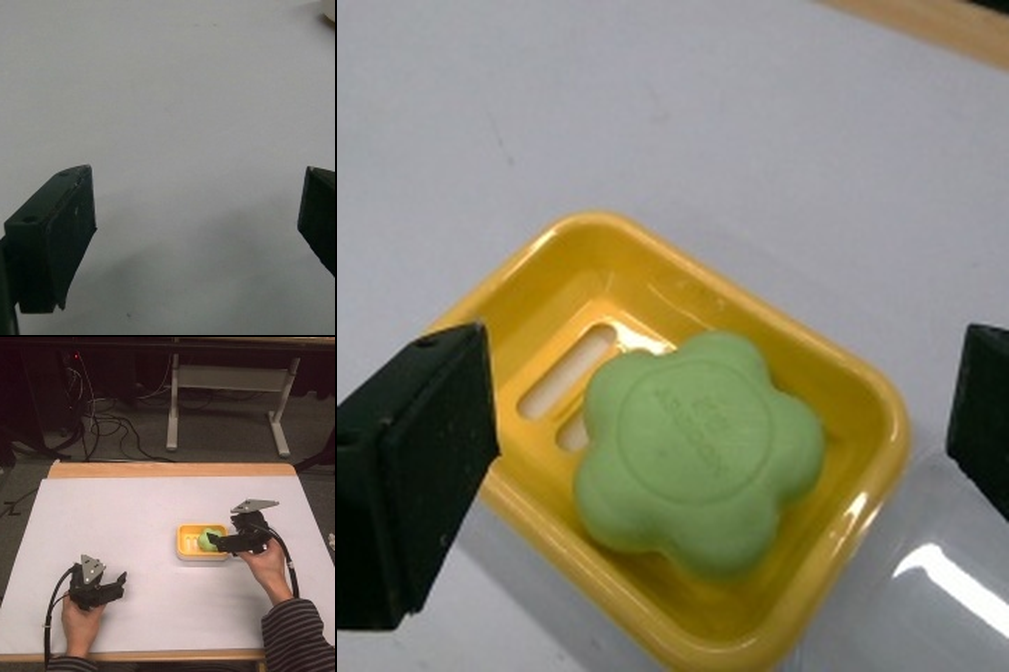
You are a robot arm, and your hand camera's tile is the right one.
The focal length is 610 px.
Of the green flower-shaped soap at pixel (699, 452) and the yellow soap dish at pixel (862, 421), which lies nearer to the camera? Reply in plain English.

For the green flower-shaped soap at pixel (699, 452) versus the yellow soap dish at pixel (862, 421), closer to the camera is the green flower-shaped soap.

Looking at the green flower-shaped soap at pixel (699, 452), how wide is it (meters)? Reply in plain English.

A grasp on the green flower-shaped soap at pixel (699, 452) requires a jaw opening of about 0.06 m.

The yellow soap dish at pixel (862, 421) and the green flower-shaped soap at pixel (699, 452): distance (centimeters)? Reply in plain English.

The vector from the yellow soap dish at pixel (862, 421) to the green flower-shaped soap at pixel (699, 452) has a length of 5 cm.

